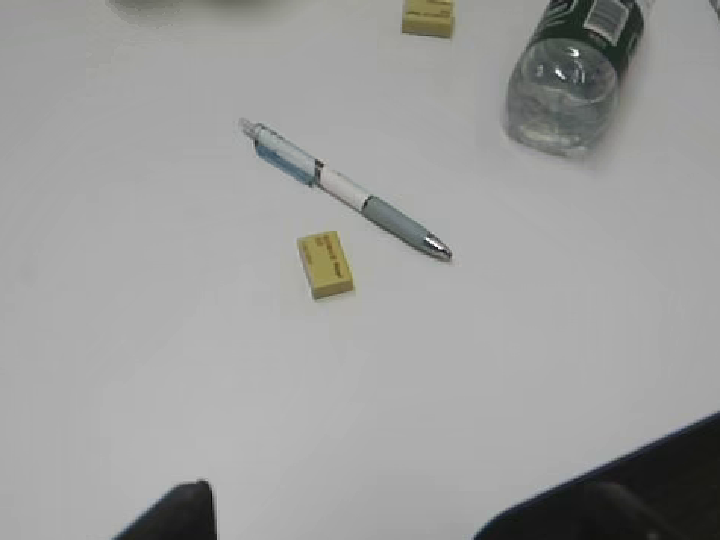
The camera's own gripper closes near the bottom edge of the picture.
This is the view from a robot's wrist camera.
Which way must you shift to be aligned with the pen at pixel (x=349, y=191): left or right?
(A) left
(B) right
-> A
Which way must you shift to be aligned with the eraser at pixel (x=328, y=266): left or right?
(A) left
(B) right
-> A
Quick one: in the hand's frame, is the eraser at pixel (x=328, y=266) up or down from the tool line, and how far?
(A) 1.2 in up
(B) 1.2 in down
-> B
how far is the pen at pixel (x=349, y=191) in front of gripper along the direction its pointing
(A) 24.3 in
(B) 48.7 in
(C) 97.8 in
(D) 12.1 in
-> D
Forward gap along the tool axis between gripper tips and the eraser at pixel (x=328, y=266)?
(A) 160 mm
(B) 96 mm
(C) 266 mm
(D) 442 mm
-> C
